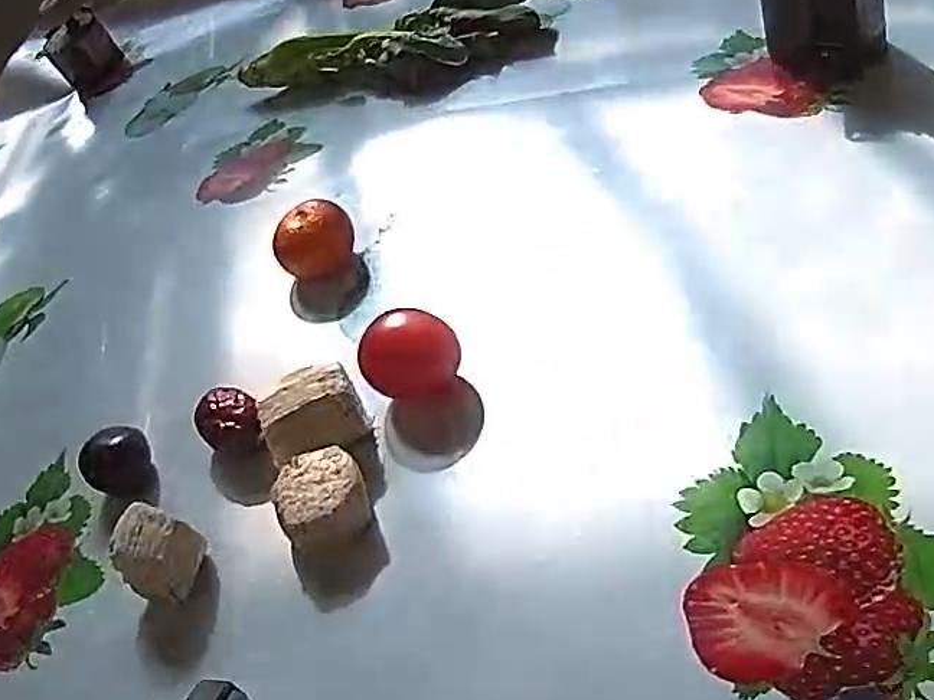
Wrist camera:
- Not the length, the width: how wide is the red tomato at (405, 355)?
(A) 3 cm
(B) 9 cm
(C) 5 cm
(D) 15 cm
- A
